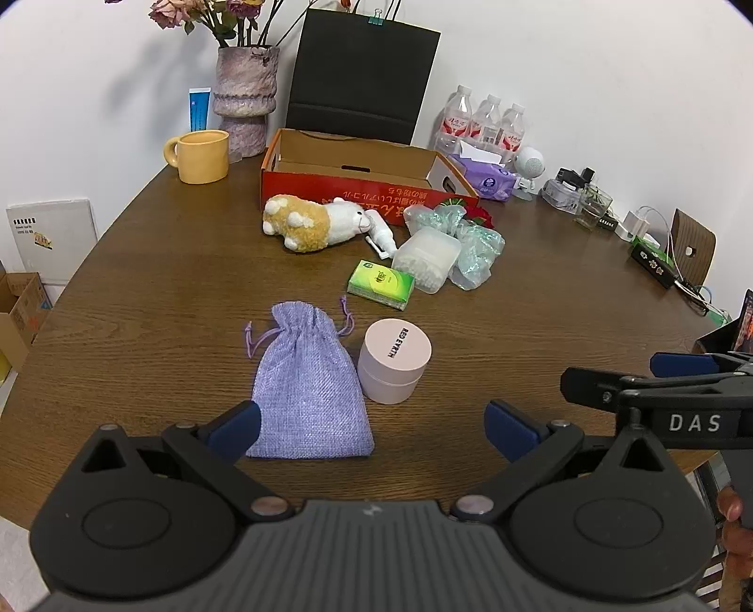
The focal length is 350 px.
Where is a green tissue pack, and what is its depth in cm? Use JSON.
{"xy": [381, 284], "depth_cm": 38.2}
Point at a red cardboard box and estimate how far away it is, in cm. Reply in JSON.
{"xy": [330, 191], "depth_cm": 47.0}
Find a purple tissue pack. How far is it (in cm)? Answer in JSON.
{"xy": [487, 177], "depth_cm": 67.6}
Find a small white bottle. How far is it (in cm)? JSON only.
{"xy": [379, 233], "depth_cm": 45.8}
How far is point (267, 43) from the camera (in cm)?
55.2
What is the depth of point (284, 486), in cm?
22.7
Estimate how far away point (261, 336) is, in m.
0.32
